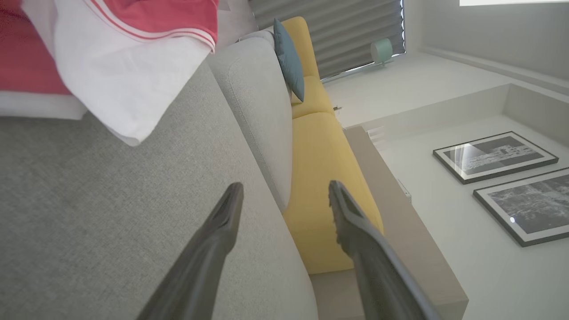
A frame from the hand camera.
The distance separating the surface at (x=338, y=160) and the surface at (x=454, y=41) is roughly 2894 mm.
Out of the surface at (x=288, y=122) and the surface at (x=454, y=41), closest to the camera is the surface at (x=288, y=122).
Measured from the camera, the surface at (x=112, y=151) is 160 mm away.
